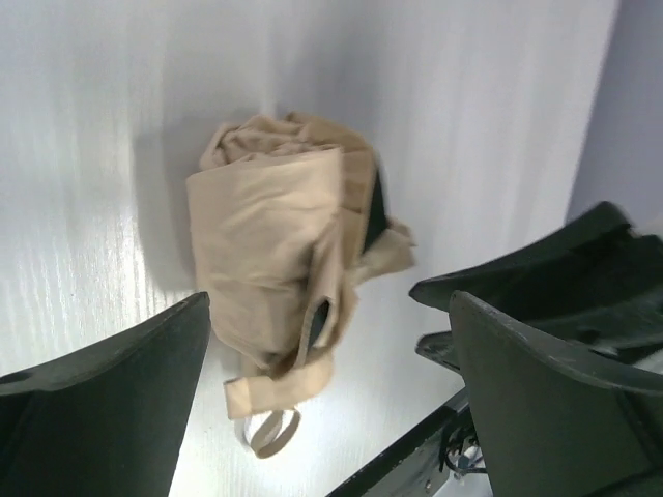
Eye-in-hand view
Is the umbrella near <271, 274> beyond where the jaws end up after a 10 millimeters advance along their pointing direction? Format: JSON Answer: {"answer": true}
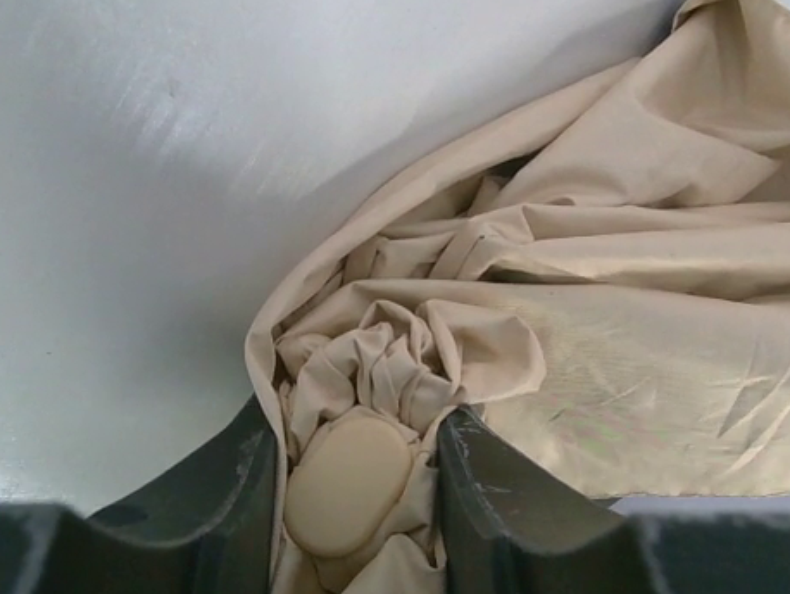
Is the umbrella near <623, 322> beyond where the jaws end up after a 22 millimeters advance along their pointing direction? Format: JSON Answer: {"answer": false}
